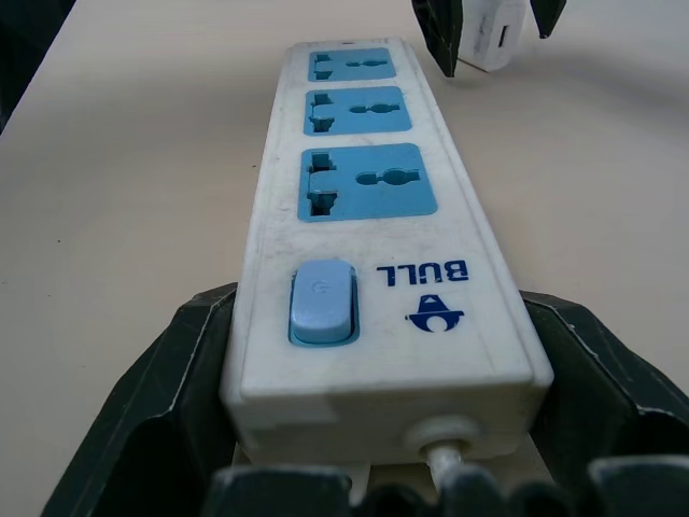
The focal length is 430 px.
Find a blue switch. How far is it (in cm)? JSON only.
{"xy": [324, 288], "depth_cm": 7.4}
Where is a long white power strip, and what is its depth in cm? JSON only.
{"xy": [383, 339], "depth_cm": 7.0}
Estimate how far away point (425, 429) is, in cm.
7.0
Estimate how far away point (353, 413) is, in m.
0.068
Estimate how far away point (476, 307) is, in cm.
7.3
